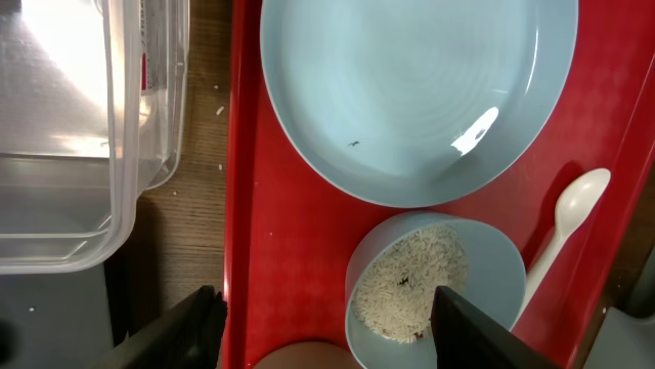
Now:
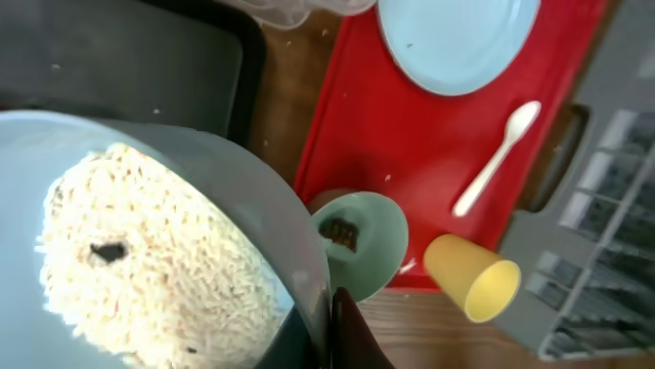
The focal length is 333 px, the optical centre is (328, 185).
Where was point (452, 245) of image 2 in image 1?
out of view
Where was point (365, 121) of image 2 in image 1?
[315, 258]
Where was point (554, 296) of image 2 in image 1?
out of view
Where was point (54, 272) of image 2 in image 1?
out of view
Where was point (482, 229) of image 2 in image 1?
[544, 344]
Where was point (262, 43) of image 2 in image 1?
hidden
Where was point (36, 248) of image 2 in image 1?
out of view
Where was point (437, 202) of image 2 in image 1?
hidden
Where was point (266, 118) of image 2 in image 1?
[175, 284]
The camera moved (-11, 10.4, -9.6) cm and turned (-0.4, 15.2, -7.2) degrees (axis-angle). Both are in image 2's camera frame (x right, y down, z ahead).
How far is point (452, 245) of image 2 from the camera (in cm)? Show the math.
Match in image 1: out of view, so can't triangulate
Depth ≈ 38.2 cm
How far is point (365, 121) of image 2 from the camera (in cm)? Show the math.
Match in image 1: (315, 258)
Lens distortion: small
Without the rotation = (315, 258) rotated by (0.4, -15.2, 7.2) degrees = (214, 251)
Disparity in x = 214 - 365 = -151 px
Pixels from centre = 214 - 328 = -114 px
Depth = (focal length × move right - pixels from centre × move ahead) / disparity = (333 × (-11) - (-114) × (-9.6)) / (-151) = (-3663 - 1094.4) / (-151) = -4757.4 / (-151) = 31.5 cm
